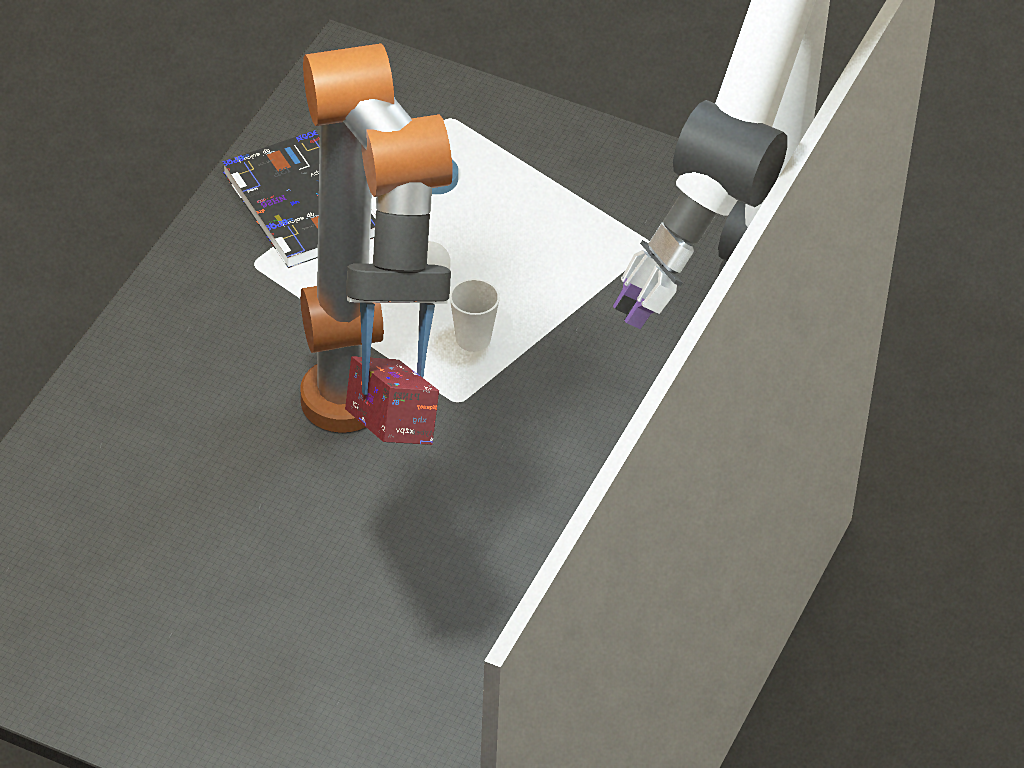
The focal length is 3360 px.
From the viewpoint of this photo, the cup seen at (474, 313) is 4.76 meters away.
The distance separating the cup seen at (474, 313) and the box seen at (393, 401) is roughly 0.58 meters.
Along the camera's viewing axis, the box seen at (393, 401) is 4.21 meters out.
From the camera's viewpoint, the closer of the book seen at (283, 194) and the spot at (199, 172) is the book seen at (283, 194).
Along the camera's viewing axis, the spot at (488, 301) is 4.82 meters out.
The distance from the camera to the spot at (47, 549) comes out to 4.56 meters.
